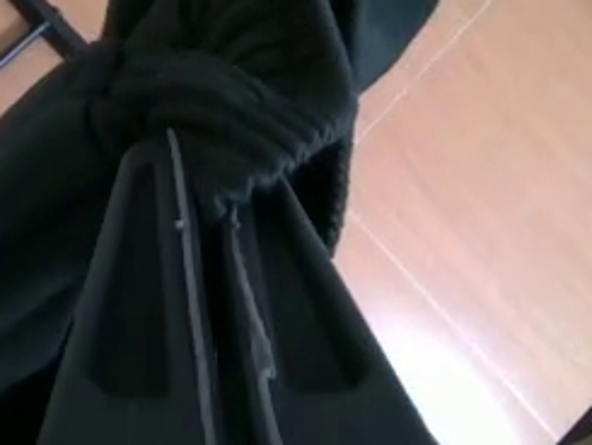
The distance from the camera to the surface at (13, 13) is 4 ft.
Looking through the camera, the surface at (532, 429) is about 5 ft away.
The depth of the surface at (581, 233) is 5 ft.
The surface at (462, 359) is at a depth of 5 ft.
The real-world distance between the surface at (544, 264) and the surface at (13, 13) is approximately 3 ft.
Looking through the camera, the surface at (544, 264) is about 5 ft away.
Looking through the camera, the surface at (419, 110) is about 5 ft away.
